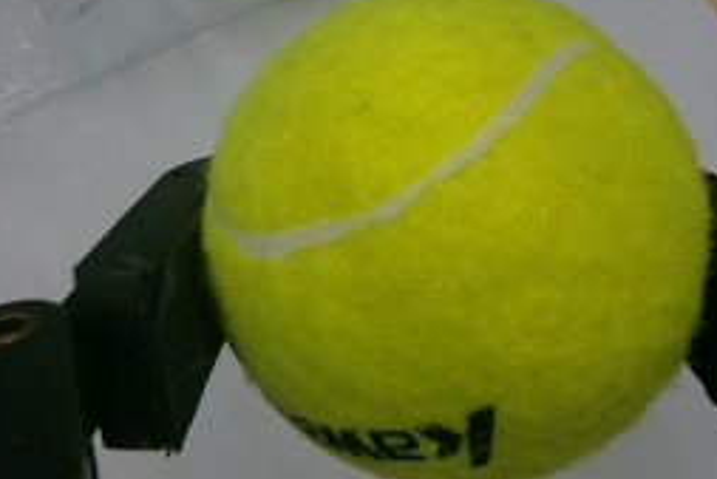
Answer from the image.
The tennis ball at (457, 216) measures 5.9 cm across.
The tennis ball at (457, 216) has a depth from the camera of 6.0 cm.
